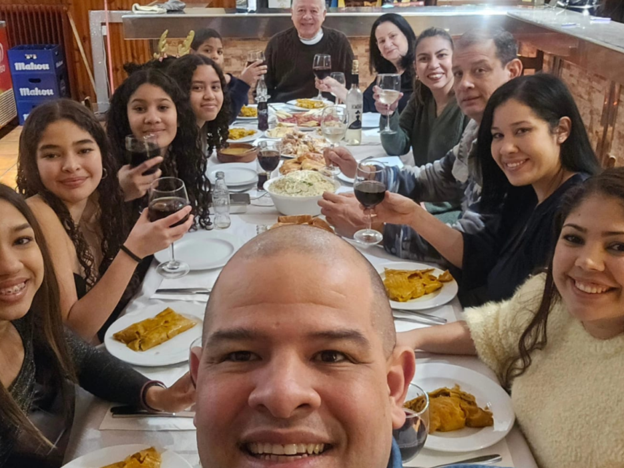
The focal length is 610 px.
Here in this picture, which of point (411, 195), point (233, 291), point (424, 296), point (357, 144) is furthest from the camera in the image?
point (357, 144)

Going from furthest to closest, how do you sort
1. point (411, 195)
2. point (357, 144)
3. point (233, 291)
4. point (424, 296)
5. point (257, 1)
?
point (257, 1), point (357, 144), point (411, 195), point (424, 296), point (233, 291)

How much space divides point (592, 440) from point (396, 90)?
6.82 ft

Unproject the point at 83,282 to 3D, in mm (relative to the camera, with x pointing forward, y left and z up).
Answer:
(1721, 638, -134)

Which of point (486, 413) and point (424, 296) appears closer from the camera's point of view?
point (486, 413)

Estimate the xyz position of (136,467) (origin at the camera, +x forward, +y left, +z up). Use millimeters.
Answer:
(1022, 291, -387)

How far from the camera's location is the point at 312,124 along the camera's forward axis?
3204 mm

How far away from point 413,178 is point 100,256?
1.28 m

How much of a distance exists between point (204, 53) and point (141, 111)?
147 centimetres

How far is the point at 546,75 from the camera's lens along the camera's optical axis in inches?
66.7

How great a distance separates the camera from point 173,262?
5.83 feet

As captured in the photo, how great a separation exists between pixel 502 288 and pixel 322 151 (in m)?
1.25

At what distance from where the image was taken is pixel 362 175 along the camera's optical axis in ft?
5.99

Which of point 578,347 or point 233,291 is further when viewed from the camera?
point 578,347

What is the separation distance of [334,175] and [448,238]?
2.39 ft

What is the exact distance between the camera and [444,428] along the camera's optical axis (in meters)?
1.13

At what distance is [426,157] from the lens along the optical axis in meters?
2.97

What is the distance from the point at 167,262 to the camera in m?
1.79

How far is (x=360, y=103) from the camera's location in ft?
10.1

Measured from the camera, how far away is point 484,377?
1.28m

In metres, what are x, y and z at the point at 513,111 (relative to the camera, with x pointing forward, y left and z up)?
(1.68, -0.56, 0.34)

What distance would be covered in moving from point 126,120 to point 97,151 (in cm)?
54
